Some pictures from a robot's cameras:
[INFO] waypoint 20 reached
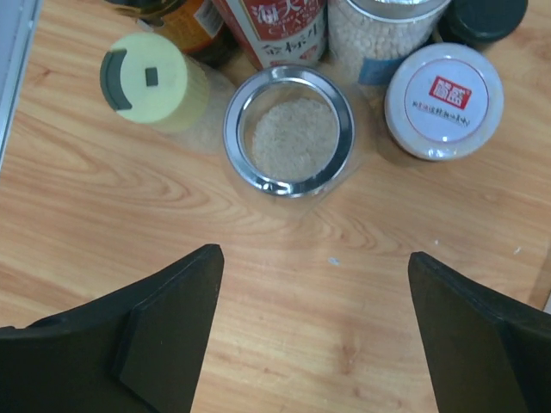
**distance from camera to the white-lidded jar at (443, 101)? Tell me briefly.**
About 7.4 in.

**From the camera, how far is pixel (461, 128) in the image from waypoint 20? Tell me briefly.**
About 7.3 in.

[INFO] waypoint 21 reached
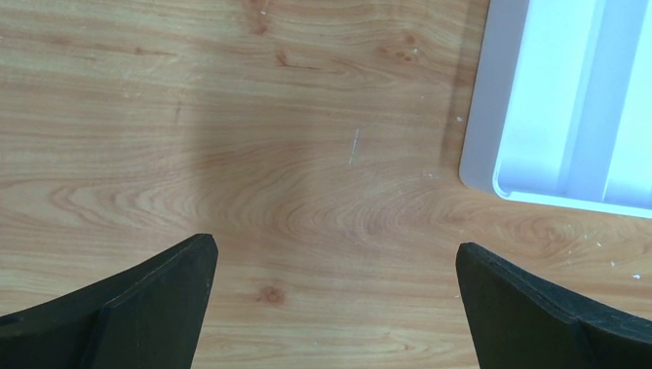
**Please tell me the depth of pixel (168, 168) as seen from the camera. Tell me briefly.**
Approximately 9.4 in.

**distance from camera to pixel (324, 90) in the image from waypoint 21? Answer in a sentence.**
I'd estimate 9.8 in.

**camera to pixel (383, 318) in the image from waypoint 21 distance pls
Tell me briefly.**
Close to 10.9 in.

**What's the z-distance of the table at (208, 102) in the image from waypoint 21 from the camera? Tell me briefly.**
Maybe 9.3 in.

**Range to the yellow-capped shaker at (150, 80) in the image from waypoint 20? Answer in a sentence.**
That's 7.8 in.

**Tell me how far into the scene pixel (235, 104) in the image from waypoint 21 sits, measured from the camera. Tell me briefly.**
Maybe 9.5 in.

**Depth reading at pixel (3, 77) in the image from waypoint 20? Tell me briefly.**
Close to 14.6 in.

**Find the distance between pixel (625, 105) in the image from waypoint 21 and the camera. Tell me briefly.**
Roughly 10.3 in.

